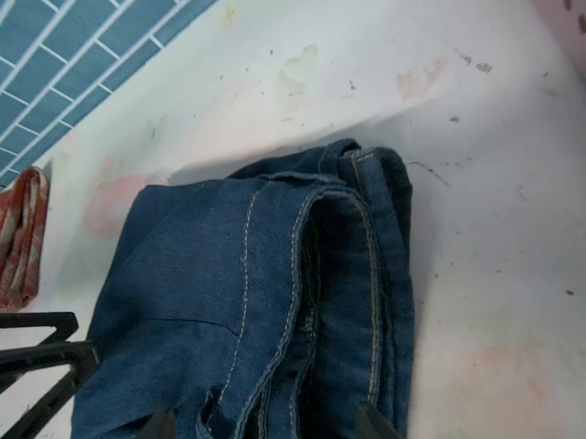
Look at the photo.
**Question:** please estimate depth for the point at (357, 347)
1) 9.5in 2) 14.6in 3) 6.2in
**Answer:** 3

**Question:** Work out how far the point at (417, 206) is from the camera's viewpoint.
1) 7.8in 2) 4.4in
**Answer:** 1

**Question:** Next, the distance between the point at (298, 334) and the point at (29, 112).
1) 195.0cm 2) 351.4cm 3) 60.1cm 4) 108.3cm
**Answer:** 3

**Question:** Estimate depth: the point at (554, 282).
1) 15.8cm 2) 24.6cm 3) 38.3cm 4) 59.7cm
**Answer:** 1

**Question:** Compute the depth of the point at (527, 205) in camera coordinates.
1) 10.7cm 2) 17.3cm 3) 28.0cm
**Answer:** 2

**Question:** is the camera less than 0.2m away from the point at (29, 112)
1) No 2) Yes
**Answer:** 1

